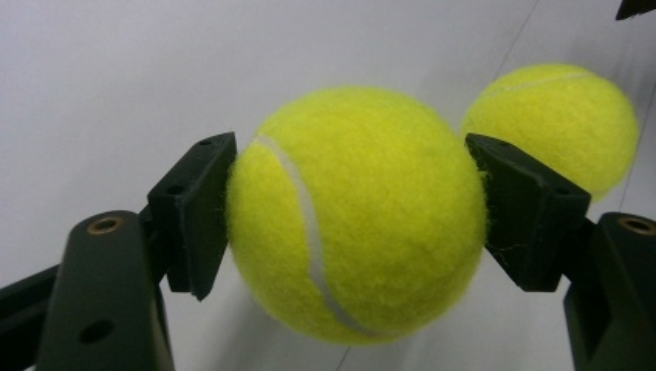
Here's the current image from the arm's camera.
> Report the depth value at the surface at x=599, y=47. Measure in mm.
231 mm.
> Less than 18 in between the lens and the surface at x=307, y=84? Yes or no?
Yes.
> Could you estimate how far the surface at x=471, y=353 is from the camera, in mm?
145 mm.
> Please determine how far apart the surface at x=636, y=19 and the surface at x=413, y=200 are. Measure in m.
0.308 m.
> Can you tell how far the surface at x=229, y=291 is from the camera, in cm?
14.2 cm.
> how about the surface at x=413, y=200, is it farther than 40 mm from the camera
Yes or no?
Yes.
